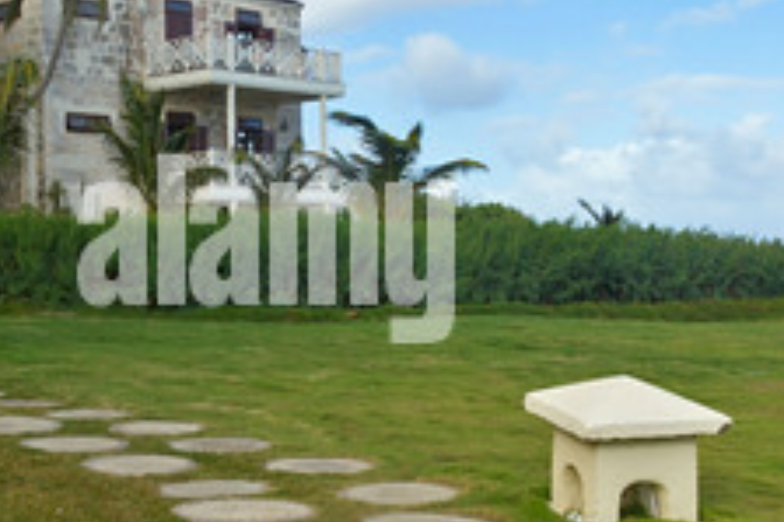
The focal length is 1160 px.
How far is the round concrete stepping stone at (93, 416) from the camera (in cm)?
628.9
